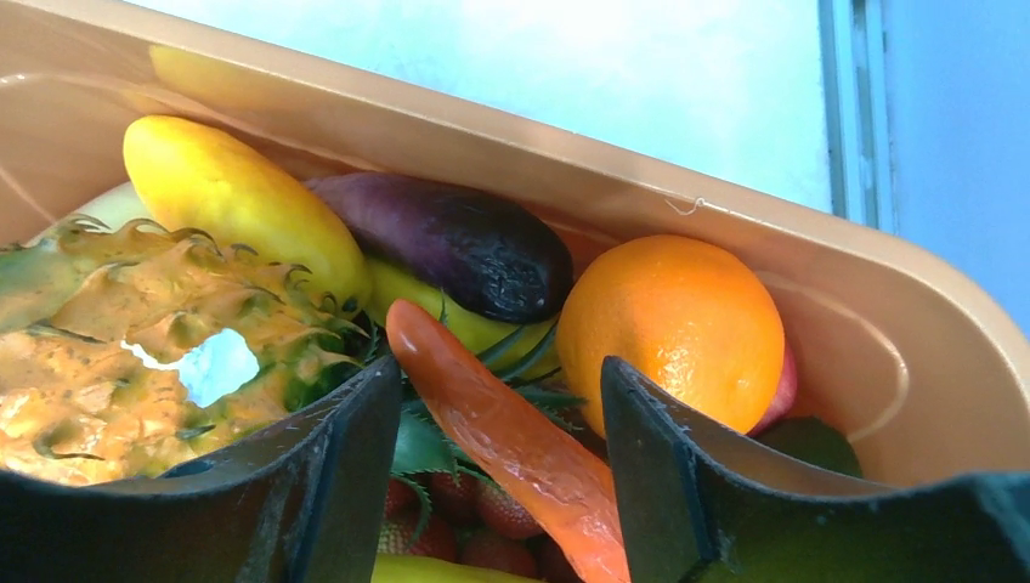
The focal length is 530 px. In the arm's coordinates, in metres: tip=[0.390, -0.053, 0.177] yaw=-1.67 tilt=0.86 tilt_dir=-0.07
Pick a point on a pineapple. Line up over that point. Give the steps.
Pineapple: pixel (146, 341)
Going straight down, the gripper lands at: (506, 349)
Error right in the picture ~ -0.088 m
Error up in the picture ~ 0.008 m
Picture right, in the arm's axes = (cos(yaw), sin(yaw)) = (cos(-1.67), sin(-1.67)) = (-0.099, -0.995)
Picture up, in the arm's axes = (-sin(yaw), cos(yaw)) = (0.995, -0.099)
Move = error right * picture right + error up * picture up = -0.088 * (-0.099, -0.995) + 0.008 * (0.995, -0.099) = (0.017, 0.087) m
New position = tip + move = (0.390, -0.053) + (0.017, 0.087) = (0.407, 0.034) m
Distance to move = sqrt(0.017**2 + 0.087**2) = 0.089 m
Lined up already (within 0.02 m)? 0.089 >= 0.02, so no
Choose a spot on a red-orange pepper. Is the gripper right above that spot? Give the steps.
Red-orange pepper: pixel (510, 439)
Going straight down, the gripper lands at: (506, 349)
Error right in the picture ~ 0.003 m
Error up in the picture ~ -0.018 m
Picture right, in the arm's axes = (cos(yaw), sin(yaw)) = (cos(-1.67), sin(-1.67)) = (-0.099, -0.995)
Picture up, in the arm's axes = (-sin(yaw), cos(yaw)) = (0.995, -0.099)
Move = error right * picture right + error up * picture up = 0.003 * (-0.099, -0.995) + (-0.018) * (0.995, -0.099) = (-0.018, -0.001) m
New position = tip + move = (0.390, -0.053) + (-0.018, -0.001) = (0.372, -0.054) m
Distance to move = sqrt((-0.018)**2 + (-0.001)**2) = 0.018 m
Lined up (within 0.02 m)? 0.018 < 0.02, so yes
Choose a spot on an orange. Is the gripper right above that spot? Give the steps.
Orange: pixel (673, 316)
Going straight down, the gripper lands at: (506, 349)
Error right in the picture ~ 0.049 m
Error up in the picture ~ 0.015 m
Picture right, in the arm's axes = (cos(yaw), sin(yaw)) = (cos(-1.67), sin(-1.67)) = (-0.099, -0.995)
Picture up, in the arm's axes = (-sin(yaw), cos(yaw)) = (0.995, -0.099)
Move = error right * picture right + error up * picture up = 0.049 * (-0.099, -0.995) + 0.015 * (0.995, -0.099) = (0.010, -0.050) m
New position = tip + move = (0.390, -0.053) + (0.010, -0.050) = (0.400, -0.103) m
Distance to move = sqrt(0.010**2 + (-0.050)**2) = 0.051 m
Lined up (within 0.02 m)? 0.051 >= 0.02, so no
